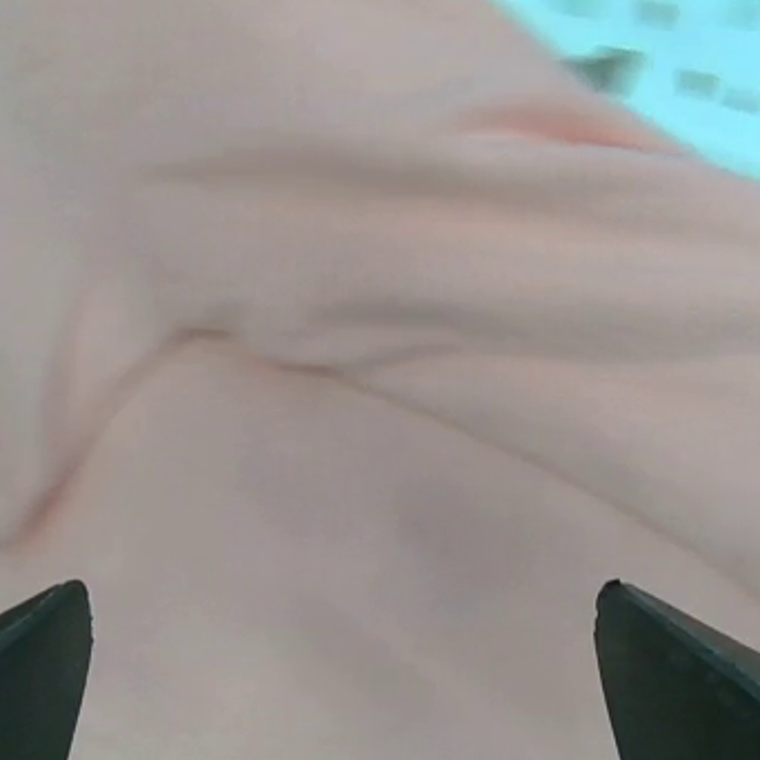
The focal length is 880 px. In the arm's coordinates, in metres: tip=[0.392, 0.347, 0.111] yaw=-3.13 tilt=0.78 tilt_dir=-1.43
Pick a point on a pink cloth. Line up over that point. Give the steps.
Pink cloth: at (234, 290)
Where the gripper would land: (389, 527)
Offset right in the image ≈ -0.041 m
Offset up in the image ≈ 0.064 m
Image right, in the arm's axes = (cos(yaw), sin(yaw)) = (cos(-3.13), sin(-3.13)) = (-1.000, -0.012)
Image up, in the arm's axes = (-sin(yaw), cos(yaw)) = (0.012, -1.000)
Move = offset right × image right + offset up × image up = -0.041 × (-1.000, -0.012) + 0.064 × (0.012, -1.000) = (0.042, -0.064) m
New position = tip + move = (0.392, 0.347) + (0.042, -0.064) = (0.434, 0.283) m
Distance to move = √(0.042² + (-0.064)²) = 0.077 m
Lined up to begin with (within 0.02 m)? 0.077 ≥ 0.02, so no
